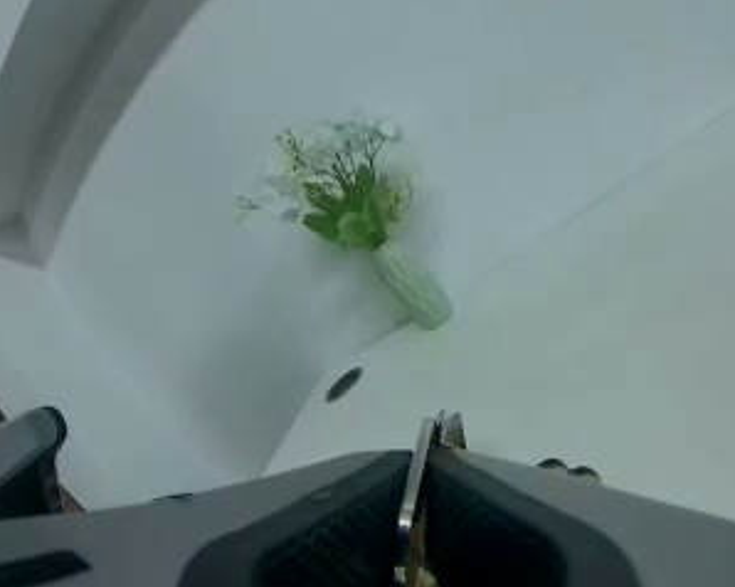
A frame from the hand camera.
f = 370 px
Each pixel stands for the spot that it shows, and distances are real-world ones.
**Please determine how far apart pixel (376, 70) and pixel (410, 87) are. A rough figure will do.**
0.05 metres

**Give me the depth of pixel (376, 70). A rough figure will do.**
0.44 metres or so.

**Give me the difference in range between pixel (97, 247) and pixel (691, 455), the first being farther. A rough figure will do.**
The gap is 0.59 metres.

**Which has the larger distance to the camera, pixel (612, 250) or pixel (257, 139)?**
Pixel (257, 139) is farther.

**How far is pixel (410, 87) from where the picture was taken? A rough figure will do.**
0.43 metres.

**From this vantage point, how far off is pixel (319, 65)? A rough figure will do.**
Looks like 0.45 metres.

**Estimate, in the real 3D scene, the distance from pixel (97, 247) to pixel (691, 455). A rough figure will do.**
Roughly 0.95 metres in a straight line.

